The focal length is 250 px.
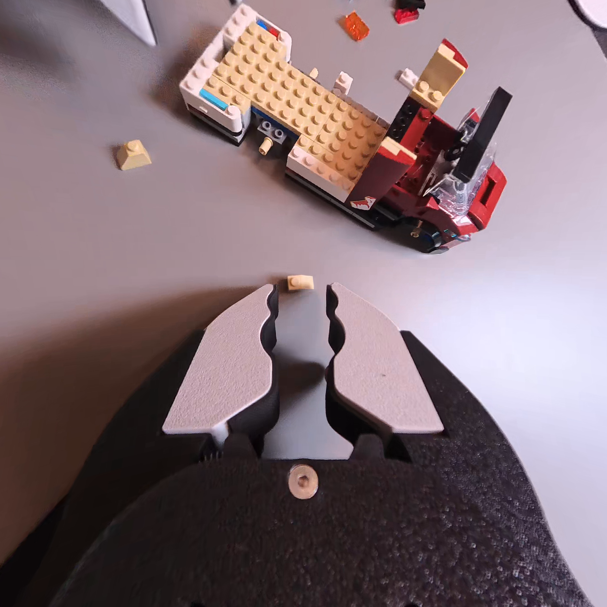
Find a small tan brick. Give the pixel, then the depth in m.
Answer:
[300, 282], 0.146 m

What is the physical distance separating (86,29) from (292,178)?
14.5cm

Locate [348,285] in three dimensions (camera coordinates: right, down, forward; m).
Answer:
(0.028, -0.011, 0.160)

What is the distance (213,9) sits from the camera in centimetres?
16.1

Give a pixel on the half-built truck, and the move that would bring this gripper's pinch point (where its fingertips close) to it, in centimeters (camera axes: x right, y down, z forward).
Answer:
(295, 105), offset (-0.4, -10.2, -0.3)

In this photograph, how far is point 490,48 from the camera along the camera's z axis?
191 millimetres

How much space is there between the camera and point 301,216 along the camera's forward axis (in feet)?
0.522

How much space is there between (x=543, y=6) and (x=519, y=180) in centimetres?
15.1

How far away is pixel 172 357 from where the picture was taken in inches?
3.27

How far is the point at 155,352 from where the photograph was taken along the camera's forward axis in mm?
140

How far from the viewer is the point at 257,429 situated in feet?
0.235

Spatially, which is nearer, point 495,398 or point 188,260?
point 188,260

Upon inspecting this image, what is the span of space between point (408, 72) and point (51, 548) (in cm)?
26.4

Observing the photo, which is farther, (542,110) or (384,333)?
(542,110)

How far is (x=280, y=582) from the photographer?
38 millimetres

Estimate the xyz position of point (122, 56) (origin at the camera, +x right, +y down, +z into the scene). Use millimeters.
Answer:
(-107, -146, 150)

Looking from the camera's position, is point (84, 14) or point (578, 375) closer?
point (84, 14)

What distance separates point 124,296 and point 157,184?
0.219ft

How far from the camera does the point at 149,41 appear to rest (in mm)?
112
